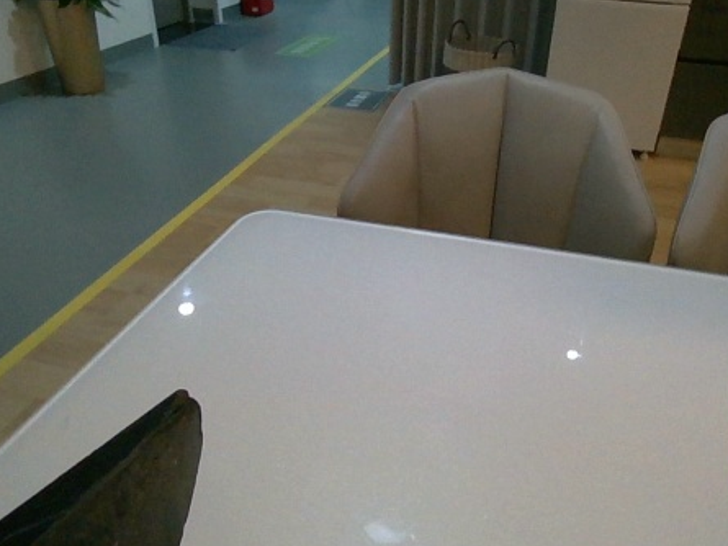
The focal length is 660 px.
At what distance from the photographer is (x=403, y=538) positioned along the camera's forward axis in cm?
46.3

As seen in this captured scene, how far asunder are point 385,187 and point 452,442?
0.45 m

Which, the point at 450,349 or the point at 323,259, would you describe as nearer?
the point at 450,349

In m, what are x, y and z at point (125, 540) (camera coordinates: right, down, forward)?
(-0.029, 0.032, 0.079)

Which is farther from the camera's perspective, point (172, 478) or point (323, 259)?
point (323, 259)

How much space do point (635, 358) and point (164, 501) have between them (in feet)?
2.11

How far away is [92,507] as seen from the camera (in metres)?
0.07

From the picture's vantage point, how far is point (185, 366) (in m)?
0.64

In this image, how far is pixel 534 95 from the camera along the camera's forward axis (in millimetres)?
881

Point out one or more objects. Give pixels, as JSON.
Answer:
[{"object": "gray floor", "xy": [128, 141]}]

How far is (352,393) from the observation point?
60.4cm

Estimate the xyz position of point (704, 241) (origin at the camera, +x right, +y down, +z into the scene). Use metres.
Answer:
(0.441, -0.041, 0.818)

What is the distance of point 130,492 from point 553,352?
62.6 cm

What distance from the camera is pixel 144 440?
0.280 ft

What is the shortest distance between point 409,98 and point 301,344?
411 millimetres

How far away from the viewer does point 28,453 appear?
0.54m

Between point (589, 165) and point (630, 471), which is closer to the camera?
point (630, 471)

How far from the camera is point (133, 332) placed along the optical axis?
2.246 ft
